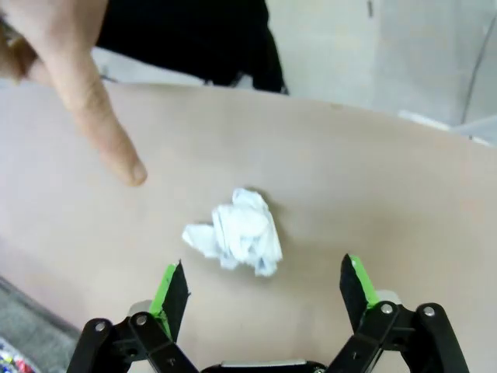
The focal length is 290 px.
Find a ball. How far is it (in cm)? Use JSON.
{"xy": [237, 231], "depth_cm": 17.3}
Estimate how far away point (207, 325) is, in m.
0.223
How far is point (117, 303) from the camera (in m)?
0.244
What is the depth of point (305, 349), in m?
0.204
